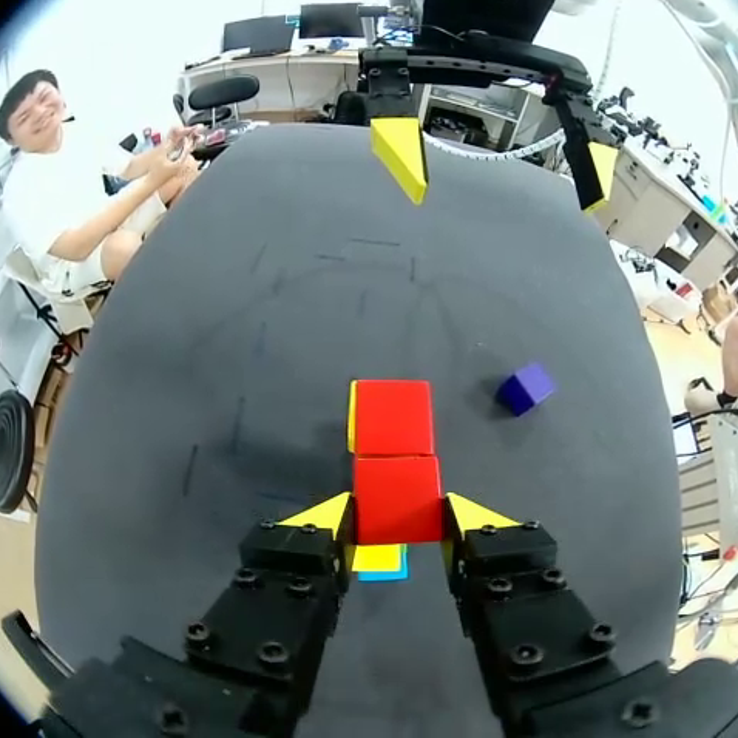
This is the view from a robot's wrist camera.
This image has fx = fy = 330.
Which side edge of the image does the purple cube at 528,386 fail to be nearer to than the top red cube at 394,425, right or left?
Answer:
Left
Cutting a taut straight cable from the camera to each object, which object, the purple cube at 528,386 or the top red cube at 394,425, gets the longer cable?
Answer:
The purple cube
Is a small rightward camera yaw a good way to centre the purple cube at 528,386?
Answer:
Yes
Consider two claims. First: the purple cube at 528,386 is farther from the lens than the top red cube at 394,425. Second: the top red cube at 394,425 is farther from the lens than the purple cube at 528,386. Which one is wrong, the second claim or the first claim?
Answer:
The second claim
